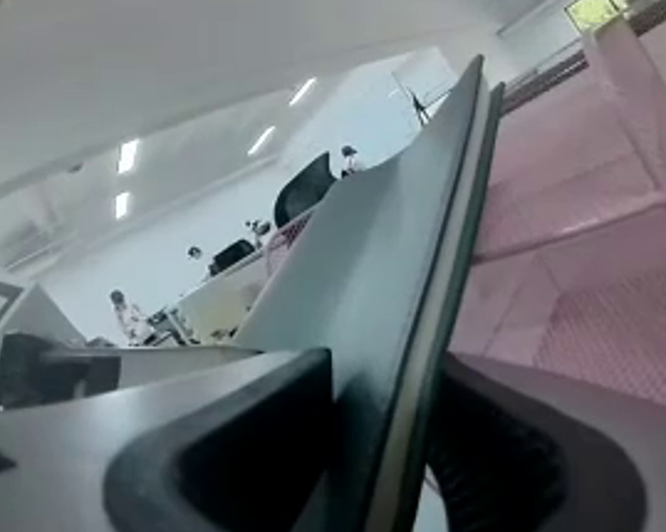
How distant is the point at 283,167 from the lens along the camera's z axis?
577.8 cm

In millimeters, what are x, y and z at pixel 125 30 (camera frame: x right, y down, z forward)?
(-1639, -1669, 2295)

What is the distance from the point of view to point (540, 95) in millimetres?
581

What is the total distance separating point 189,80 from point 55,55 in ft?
3.34

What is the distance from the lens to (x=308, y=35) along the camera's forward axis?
3.25 m

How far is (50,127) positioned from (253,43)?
1831 mm

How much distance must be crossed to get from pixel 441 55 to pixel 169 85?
12.407ft

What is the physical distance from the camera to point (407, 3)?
12.977 ft

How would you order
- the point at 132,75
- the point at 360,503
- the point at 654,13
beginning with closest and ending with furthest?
the point at 360,503, the point at 654,13, the point at 132,75

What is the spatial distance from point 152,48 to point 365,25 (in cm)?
240.0

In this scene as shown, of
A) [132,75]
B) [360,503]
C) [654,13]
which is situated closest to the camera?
[360,503]

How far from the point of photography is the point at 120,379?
153 millimetres

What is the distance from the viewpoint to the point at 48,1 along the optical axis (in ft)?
6.29

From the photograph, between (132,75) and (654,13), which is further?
(132,75)

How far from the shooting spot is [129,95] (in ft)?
7.90

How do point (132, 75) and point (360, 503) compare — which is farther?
point (132, 75)

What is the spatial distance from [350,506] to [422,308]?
5.5 centimetres

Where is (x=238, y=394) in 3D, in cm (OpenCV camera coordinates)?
(-2.0, 2.8, 8.1)

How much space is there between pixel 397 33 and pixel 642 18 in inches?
168.82

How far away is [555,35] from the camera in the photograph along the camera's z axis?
4.49m

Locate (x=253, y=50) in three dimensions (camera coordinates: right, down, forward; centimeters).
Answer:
(-76.0, -188.6, 295.8)

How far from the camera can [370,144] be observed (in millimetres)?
5165

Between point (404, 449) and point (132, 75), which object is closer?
point (404, 449)
